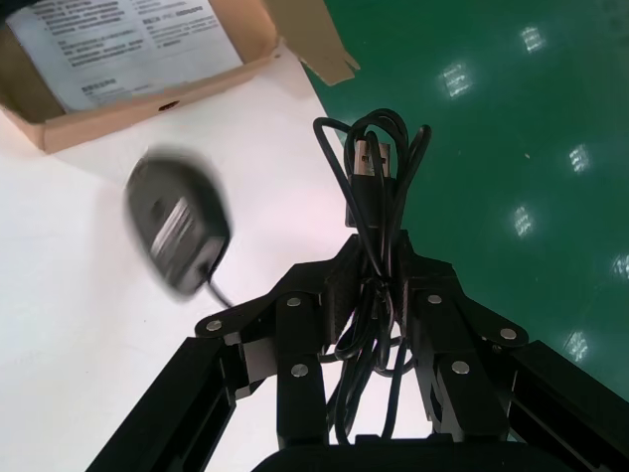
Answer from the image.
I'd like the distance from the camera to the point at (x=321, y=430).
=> 0.072 m.
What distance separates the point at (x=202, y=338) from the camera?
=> 0.100 m.
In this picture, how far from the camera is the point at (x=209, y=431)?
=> 0.090 m.
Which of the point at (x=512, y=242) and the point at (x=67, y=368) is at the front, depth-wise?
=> The point at (x=67, y=368).
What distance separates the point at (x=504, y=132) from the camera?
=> 0.581 m.
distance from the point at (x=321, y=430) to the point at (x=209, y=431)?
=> 0.029 m.
